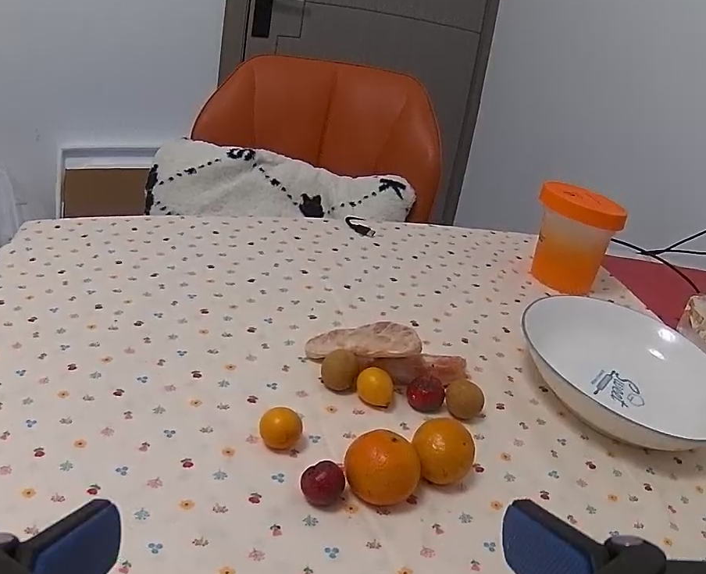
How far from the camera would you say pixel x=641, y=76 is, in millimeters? 1233 mm
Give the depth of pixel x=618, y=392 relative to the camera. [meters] 0.449 m
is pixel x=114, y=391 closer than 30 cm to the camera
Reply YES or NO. NO
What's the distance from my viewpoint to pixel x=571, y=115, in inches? 59.1 in
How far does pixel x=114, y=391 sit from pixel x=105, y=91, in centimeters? 155.9 cm
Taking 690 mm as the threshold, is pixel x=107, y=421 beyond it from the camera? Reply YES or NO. NO
